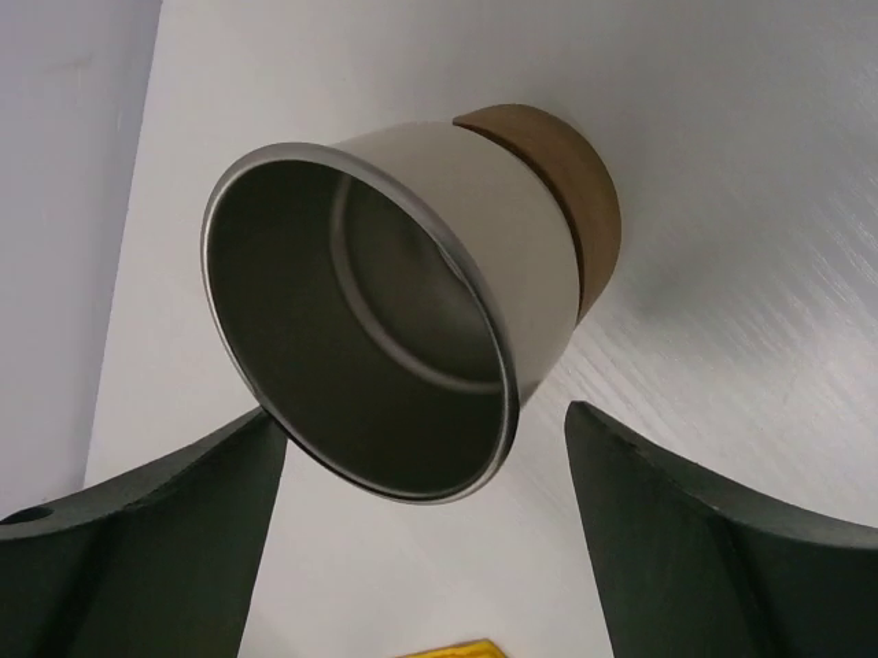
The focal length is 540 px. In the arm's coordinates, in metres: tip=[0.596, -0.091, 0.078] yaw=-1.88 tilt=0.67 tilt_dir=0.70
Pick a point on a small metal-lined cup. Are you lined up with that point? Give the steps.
Small metal-lined cup: pixel (404, 274)
Going straight down, the gripper lands at: (425, 406)
Gap right in the picture ≈ -0.022 m
Gap up in the picture ≈ 0.026 m
Picture right, in the arm's axes = (cos(yaw), sin(yaw)) = (cos(-1.88), sin(-1.88)) = (-0.304, -0.953)
Picture up, in the arm's axes = (-sin(yaw), cos(yaw)) = (0.953, -0.304)
Move = gap right × picture right + gap up × picture up = -0.022 × (-0.304, -0.953) + 0.026 × (0.953, -0.304) = (0.031, 0.013) m
New position = tip + move = (0.596, -0.091) + (0.031, 0.013) = (0.627, -0.078) m
Distance to move = √(0.031² + 0.013²) = 0.034 m
Lined up (within 0.02 m)? 0.034 ≥ 0.02, so no
